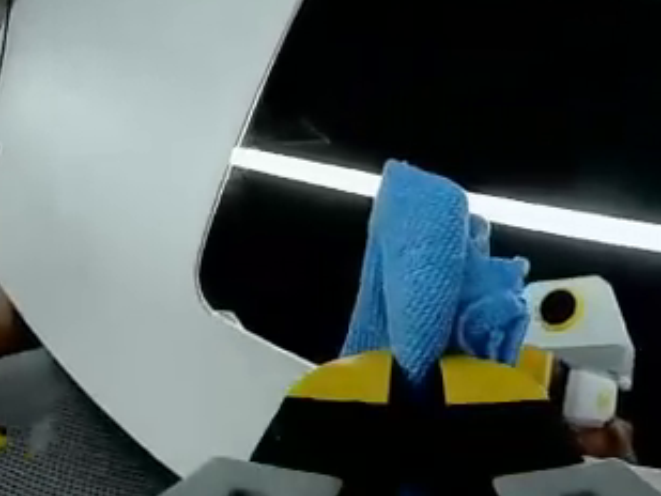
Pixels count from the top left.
distance from camera to the blue cloth at 424,259?
10.4 cm

Range to the point at 508,308?
10.4 cm

Could you check which is nearer to the camera, the point at 193,9 or the point at 11,296?
the point at 193,9

what depth is the point at 67,202 at
24.7 cm

does the point at 105,326 sit further than 52 cm away from the lens
True or false?
false

